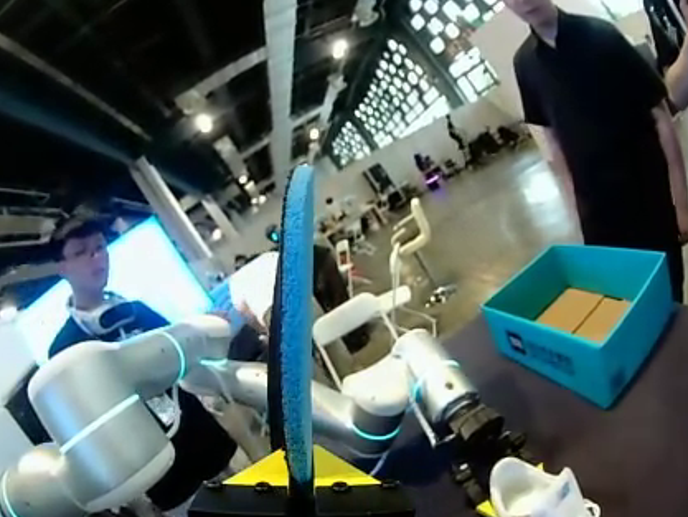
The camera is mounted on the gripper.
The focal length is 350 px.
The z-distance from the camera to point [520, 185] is 17 ft.
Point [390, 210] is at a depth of 25 ft.
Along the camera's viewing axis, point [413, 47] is 22 ft out.
